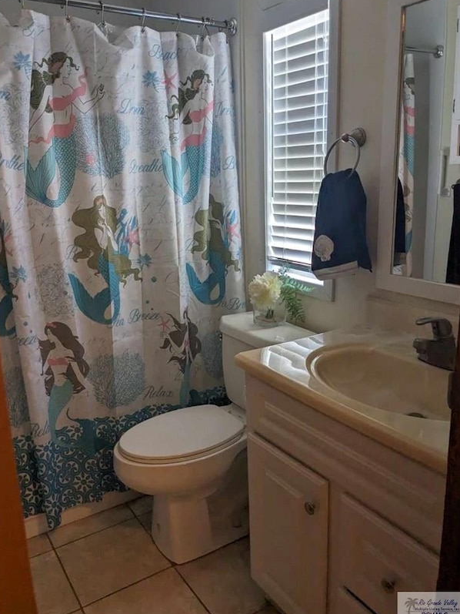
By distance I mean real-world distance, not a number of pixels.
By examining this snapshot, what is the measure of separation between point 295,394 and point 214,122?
1.30 m

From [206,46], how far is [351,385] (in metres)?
1.44

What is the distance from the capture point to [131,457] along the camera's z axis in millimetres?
1749

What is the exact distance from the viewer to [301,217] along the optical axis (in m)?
1.91

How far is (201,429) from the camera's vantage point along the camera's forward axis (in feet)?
6.20

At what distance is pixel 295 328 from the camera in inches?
75.0

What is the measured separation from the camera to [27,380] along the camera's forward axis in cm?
186

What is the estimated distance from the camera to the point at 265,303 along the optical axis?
6.24ft

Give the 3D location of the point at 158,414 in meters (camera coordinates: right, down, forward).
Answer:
(-0.31, 0.46, 2.21)

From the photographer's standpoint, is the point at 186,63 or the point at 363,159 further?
the point at 186,63

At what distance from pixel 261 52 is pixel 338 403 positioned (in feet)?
4.65

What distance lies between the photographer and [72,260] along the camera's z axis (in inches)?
75.3

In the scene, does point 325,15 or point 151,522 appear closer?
point 325,15

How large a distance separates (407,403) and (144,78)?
1.49 meters

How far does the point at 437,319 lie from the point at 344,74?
2.78 feet

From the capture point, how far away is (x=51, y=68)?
1.76 m

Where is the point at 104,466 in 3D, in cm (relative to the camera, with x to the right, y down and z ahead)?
(-53, 67, 215)

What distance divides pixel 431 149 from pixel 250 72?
920mm

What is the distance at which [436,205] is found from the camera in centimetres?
142

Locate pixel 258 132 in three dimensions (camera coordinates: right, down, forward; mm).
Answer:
(116, -703, 2025)

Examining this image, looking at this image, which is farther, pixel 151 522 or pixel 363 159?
pixel 151 522
